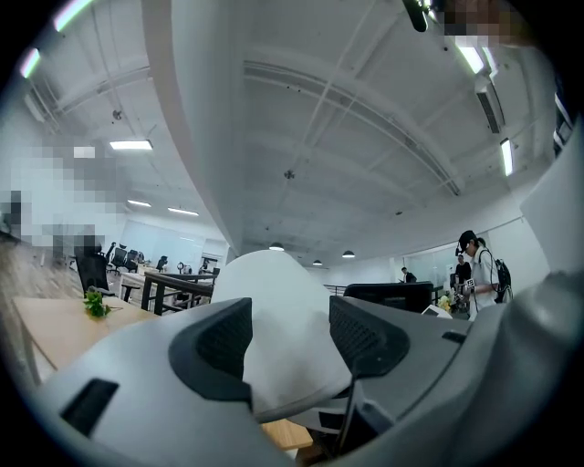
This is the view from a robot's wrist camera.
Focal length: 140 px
more distant: the surface at column 264, row 189 or the surface at column 349, row 128: surface at column 264, row 189
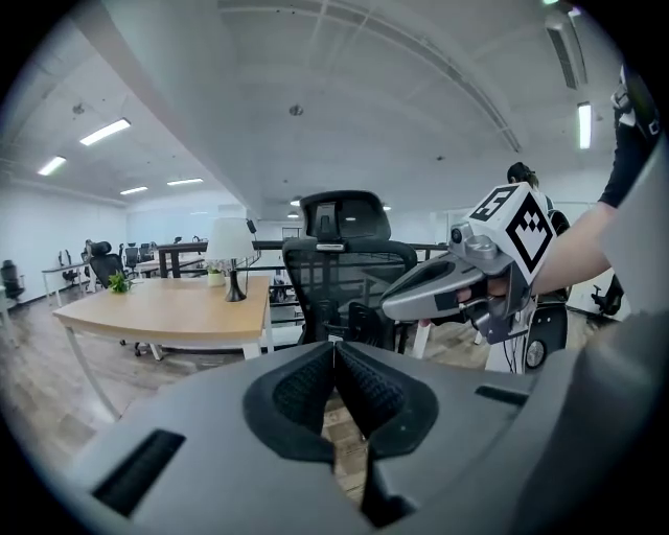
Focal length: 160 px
more distant: the surface at column 445, row 175 or the surface at column 408, row 292: surface at column 445, row 175
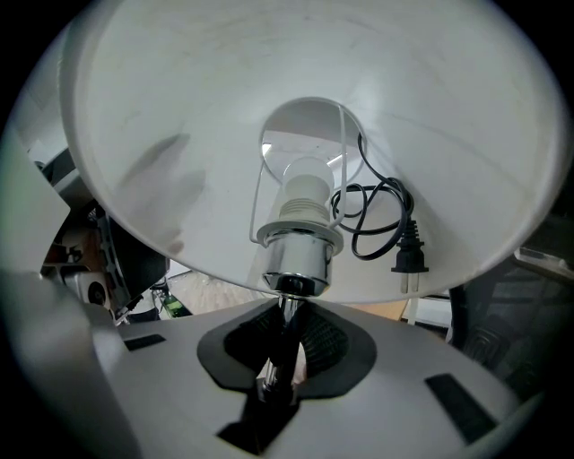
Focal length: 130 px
more distant: the surface at column 217, row 292 or the surface at column 401, row 307: surface at column 217, row 292
